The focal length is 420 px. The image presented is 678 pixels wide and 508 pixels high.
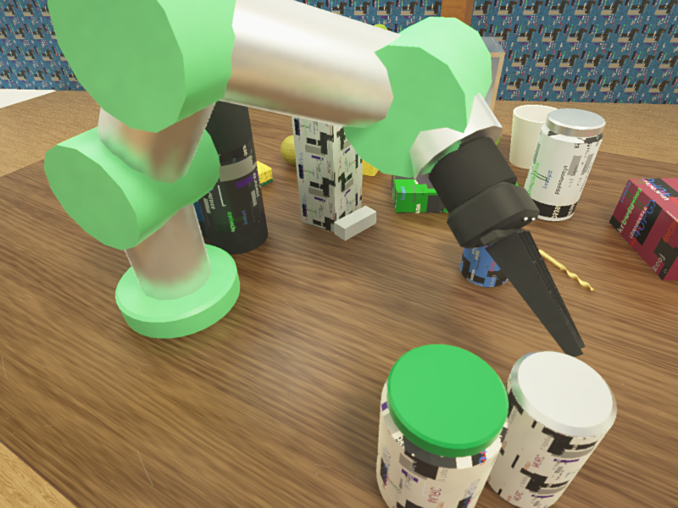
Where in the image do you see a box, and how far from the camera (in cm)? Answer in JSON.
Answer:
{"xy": [325, 173], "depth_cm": 57.8}

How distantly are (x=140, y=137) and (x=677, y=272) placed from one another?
24.59 inches

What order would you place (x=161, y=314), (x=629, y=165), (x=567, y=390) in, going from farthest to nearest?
(x=629, y=165), (x=161, y=314), (x=567, y=390)

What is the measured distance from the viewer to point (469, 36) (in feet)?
1.204

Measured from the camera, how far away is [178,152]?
0.361 metres

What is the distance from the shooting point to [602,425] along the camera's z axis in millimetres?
261

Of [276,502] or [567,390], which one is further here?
[276,502]

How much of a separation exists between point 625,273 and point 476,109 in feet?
1.201

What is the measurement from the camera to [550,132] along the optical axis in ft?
1.894

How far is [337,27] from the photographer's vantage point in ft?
1.023

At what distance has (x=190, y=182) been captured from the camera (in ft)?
1.371

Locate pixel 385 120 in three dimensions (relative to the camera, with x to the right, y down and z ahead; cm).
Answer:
(3.8, -11.1, 34.9)

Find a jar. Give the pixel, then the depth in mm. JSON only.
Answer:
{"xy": [563, 161], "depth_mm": 577}

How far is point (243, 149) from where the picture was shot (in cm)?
52.0

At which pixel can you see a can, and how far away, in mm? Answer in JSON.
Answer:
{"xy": [549, 427], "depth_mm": 264}

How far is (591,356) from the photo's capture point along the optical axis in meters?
0.447

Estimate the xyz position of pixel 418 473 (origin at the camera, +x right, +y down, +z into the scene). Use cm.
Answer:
(5.1, 14.2, 27.0)

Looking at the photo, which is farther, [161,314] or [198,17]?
[161,314]

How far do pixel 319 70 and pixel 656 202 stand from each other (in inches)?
19.28

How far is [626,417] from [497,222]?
9.78 inches
